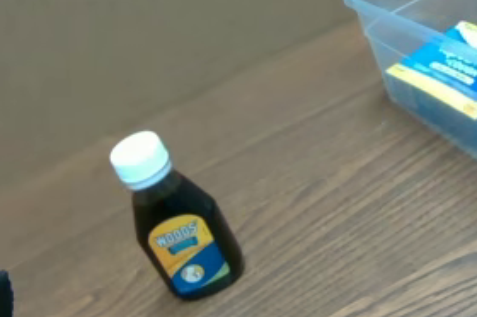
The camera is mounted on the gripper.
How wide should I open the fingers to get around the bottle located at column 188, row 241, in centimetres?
5 cm
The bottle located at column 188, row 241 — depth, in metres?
0.33 m
